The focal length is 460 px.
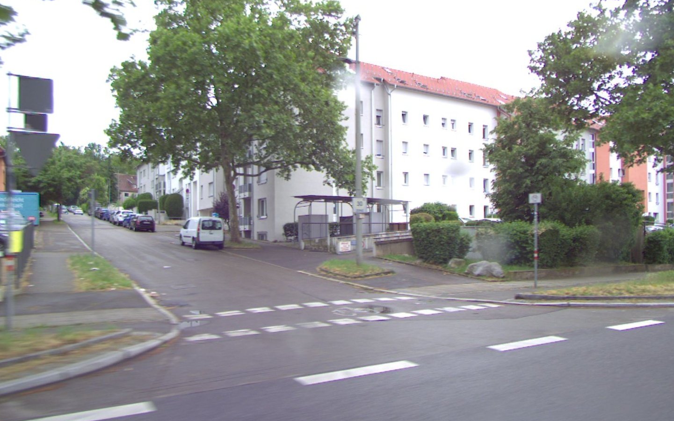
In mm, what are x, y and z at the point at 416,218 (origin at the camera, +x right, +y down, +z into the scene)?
(3769, 400, 22238)

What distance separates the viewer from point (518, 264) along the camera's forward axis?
725 inches

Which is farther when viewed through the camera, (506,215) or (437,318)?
(506,215)

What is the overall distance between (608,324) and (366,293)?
605 centimetres

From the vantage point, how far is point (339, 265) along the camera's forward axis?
684 inches

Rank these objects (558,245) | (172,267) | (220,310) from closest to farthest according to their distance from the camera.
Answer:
(220,310) → (172,267) → (558,245)

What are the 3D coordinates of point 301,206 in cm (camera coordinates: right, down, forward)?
(-277, -26, 3563)

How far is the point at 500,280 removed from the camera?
51.8ft

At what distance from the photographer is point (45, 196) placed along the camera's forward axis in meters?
54.7

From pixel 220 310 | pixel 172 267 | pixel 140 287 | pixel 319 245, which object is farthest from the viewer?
pixel 319 245

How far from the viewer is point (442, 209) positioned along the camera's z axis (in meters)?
36.0

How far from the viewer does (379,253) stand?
21.6 meters

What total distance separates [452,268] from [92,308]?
1297 cm

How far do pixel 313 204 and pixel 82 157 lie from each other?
98.4 feet

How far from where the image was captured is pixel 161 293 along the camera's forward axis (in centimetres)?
1194

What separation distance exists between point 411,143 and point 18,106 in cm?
3789

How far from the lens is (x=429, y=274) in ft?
54.6

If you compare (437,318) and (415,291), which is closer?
(437,318)

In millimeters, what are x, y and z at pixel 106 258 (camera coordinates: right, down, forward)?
(-9748, 1953, 18879)

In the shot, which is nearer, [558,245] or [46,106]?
[46,106]

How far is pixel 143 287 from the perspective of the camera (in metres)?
12.6

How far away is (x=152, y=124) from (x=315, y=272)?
12.8 meters

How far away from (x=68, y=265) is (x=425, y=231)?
13709mm
